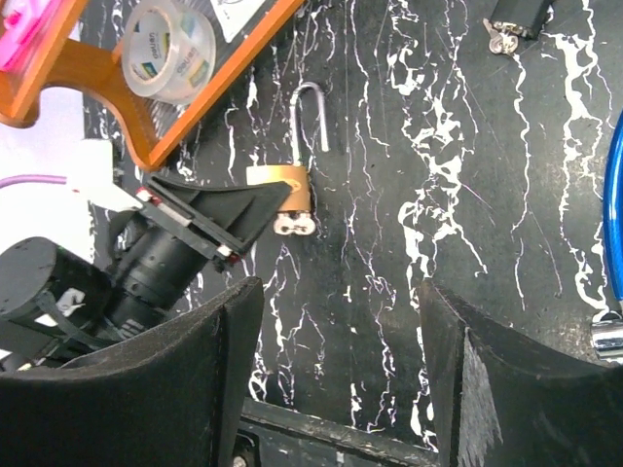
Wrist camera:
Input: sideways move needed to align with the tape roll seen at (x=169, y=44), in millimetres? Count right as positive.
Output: -199
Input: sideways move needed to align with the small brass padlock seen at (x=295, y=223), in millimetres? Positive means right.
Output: -53
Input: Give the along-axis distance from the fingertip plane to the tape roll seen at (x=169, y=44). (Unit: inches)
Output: 15.1
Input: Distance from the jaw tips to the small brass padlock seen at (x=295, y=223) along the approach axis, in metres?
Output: 0.195
